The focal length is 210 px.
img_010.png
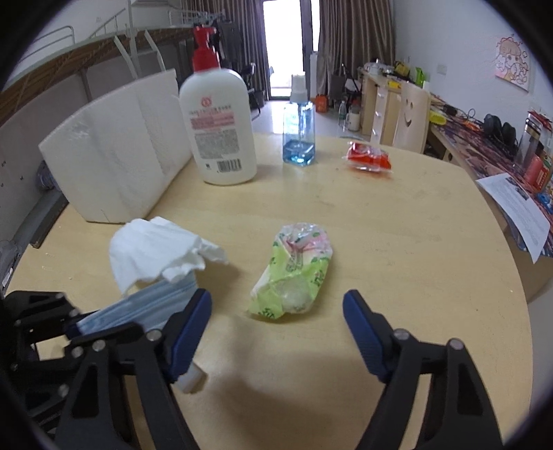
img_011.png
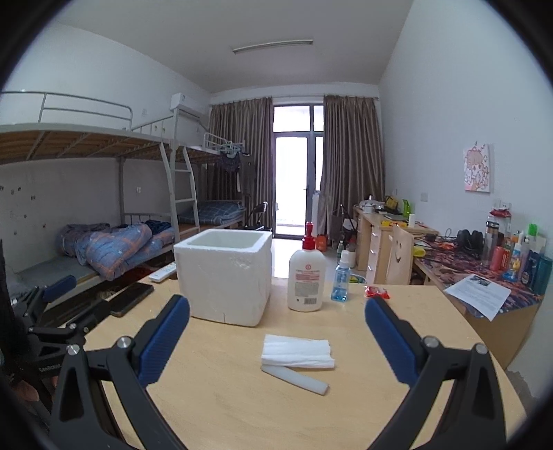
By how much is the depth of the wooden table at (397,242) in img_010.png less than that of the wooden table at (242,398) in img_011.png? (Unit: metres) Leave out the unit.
0.039
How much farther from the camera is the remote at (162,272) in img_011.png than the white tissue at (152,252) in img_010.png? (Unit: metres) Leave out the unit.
0.462
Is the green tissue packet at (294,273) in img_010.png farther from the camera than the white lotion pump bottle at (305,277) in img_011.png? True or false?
false
